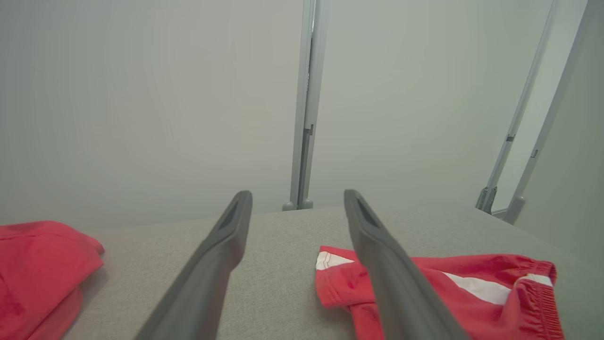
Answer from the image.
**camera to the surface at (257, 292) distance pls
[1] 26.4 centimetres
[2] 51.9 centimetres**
[1] 26.4 centimetres

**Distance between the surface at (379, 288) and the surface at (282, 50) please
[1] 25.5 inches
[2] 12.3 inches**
[1] 25.5 inches

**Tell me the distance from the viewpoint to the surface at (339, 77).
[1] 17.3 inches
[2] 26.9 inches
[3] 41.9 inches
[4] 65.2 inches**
[2] 26.9 inches

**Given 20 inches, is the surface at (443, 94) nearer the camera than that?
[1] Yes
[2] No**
[2] No

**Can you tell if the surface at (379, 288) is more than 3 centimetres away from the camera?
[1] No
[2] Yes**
[2] Yes

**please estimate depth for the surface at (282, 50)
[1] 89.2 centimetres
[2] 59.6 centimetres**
[2] 59.6 centimetres

